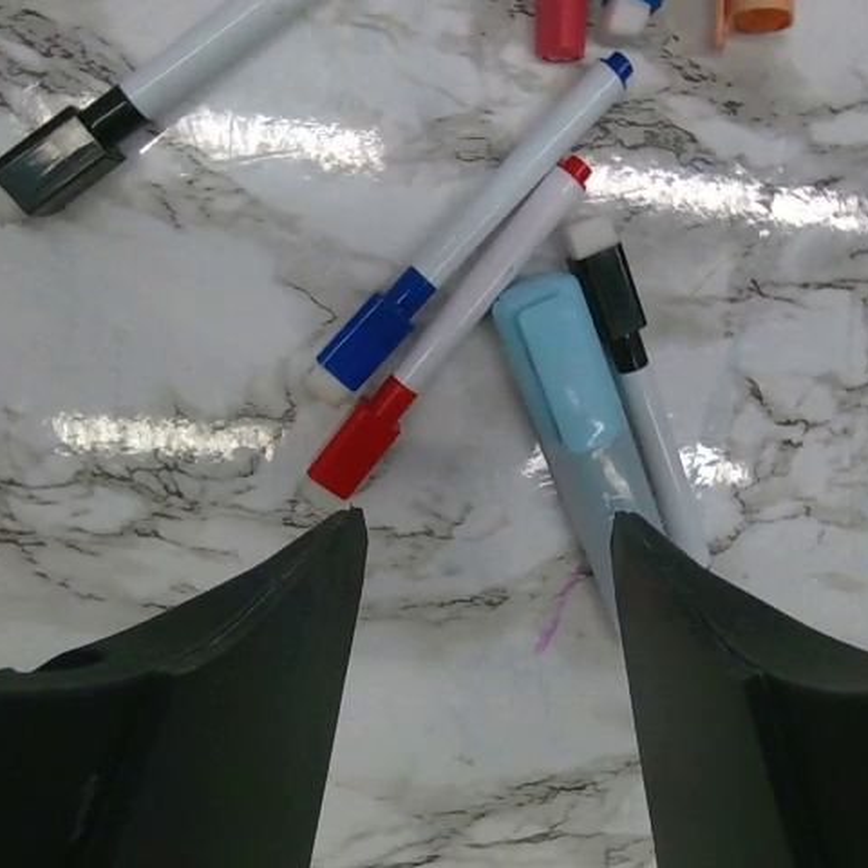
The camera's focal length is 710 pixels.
Input: Longest side of the red cap located at [371, 429] — how long?
A) 16 millimetres
B) 71 millimetres
C) 33 millimetres
Output: C)
Input: Tell me how far it is between the red cap located at [371, 429] and the small blue cap located at [615, 62].
A) 195 millimetres
B) 107 millimetres
C) 59 millimetres
D) 33 millimetres
Output: B)
Input: Any idea how wide the red cap located at [371, 429] is?
A) 12 millimetres
B) 27 millimetres
Output: A)
Input: Find the depth of the red cap located at [371, 429].
A) 81 millimetres
B) 181 millimetres
C) 121 millimetres
Output: B)
